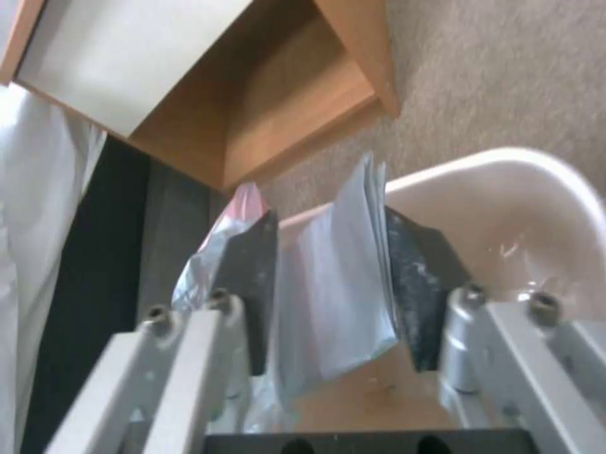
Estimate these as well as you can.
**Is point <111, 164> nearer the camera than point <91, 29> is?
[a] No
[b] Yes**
a

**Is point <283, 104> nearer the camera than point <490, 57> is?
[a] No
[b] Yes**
a

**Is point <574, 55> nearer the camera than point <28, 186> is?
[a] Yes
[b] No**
a

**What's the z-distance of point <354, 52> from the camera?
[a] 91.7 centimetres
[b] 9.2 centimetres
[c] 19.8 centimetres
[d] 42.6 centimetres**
d

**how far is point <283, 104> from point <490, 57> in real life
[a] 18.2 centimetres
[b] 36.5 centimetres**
b

